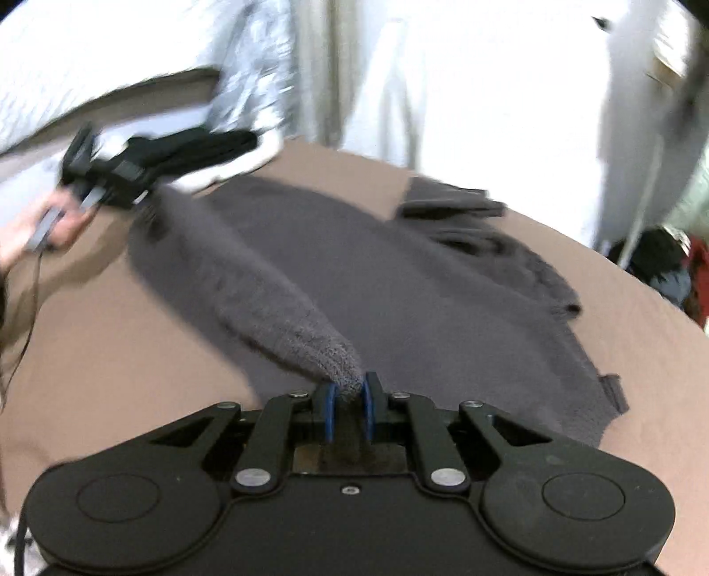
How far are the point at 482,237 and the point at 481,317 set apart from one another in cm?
19.0

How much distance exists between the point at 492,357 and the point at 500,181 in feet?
2.053

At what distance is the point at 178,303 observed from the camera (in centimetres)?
38.3

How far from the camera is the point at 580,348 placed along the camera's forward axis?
0.321m

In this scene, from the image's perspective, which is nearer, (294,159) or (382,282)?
(382,282)

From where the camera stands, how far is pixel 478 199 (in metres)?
0.574

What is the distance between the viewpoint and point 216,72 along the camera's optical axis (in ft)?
3.437

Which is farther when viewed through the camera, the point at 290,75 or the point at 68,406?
the point at 290,75

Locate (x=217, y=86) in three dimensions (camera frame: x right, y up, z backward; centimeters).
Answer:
(-56.7, 99.7, -114.3)

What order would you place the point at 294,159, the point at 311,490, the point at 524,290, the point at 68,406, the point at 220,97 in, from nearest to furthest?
the point at 311,490 → the point at 68,406 → the point at 524,290 → the point at 294,159 → the point at 220,97

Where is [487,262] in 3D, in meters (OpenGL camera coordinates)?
(0.207, 0.075, -0.462)

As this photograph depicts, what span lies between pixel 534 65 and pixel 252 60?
1156 mm

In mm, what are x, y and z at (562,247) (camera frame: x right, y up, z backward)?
(405, 124, -529)

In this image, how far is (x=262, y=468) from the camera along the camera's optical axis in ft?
0.201

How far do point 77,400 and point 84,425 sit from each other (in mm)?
40

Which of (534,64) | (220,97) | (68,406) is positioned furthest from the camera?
(220,97)

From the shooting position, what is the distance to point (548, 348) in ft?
1.064

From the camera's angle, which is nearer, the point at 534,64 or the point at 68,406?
the point at 68,406

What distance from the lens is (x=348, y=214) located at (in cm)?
53.3

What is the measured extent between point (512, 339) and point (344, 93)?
1431mm

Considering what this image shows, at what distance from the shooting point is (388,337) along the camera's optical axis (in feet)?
1.134

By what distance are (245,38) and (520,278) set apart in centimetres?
147.3

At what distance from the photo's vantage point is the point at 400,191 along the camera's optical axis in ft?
2.302
